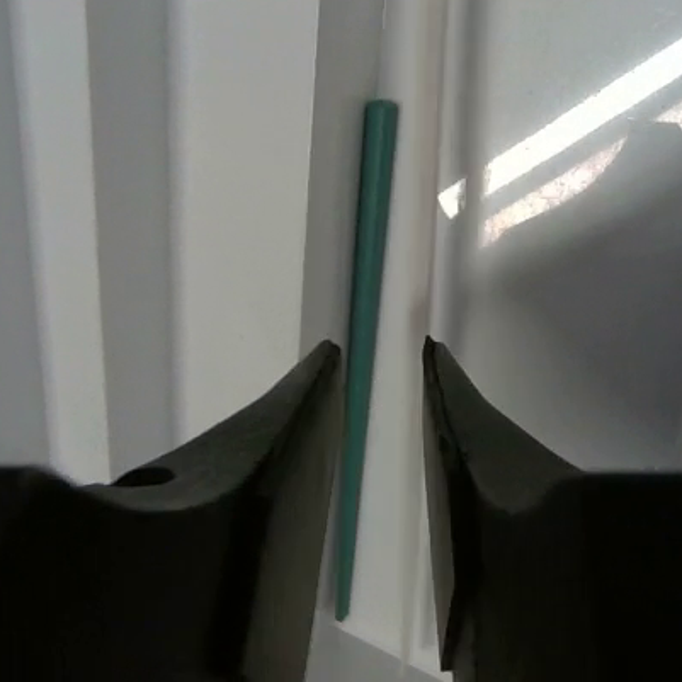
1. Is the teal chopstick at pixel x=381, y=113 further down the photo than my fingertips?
no
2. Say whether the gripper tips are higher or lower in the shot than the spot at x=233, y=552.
higher
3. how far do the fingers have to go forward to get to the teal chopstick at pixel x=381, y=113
72 mm
